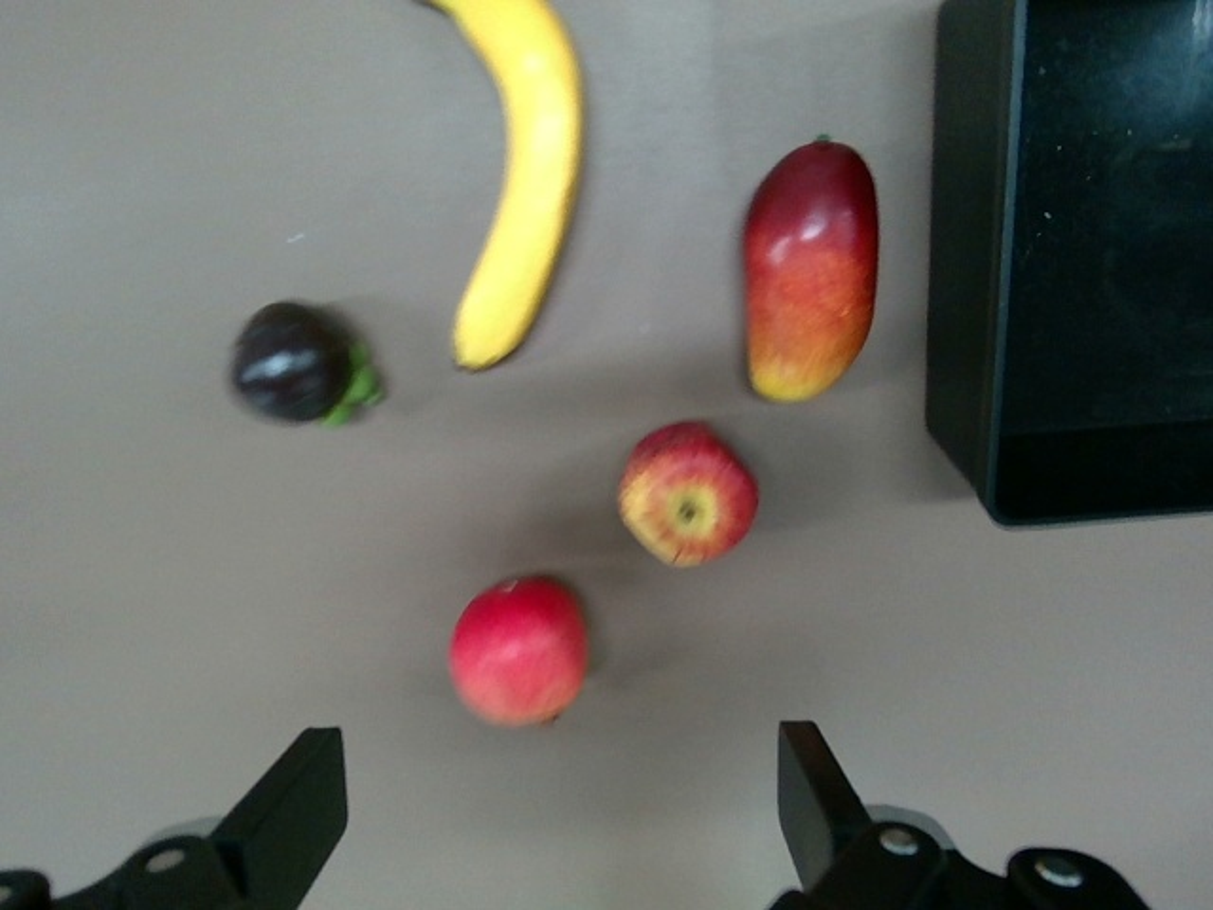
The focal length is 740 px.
Question: If the camera image were flipped horizontally, on which side of the apple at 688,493 would the dark round fruit at 292,368 appear, left or right?
Answer: Right.

Question: From the camera's view, would pushing the apple on its right side make it slide toward the dark round fruit at 292,368?
Answer: Yes.

Question: Suppose the banana gets towed away from the red-and-yellow mango-like fruit at 810,245. Which side of the banana is at the front, right or left?
Answer: Left.

Question: Going from the top of the image toward the bottom, which do you get to later: the red-and-yellow mango-like fruit at 810,245 or the apple?
Answer: The apple.

Question: Reading the image from its right edge, does the banana come later than the red-and-yellow mango-like fruit at 810,245?
Answer: Yes.

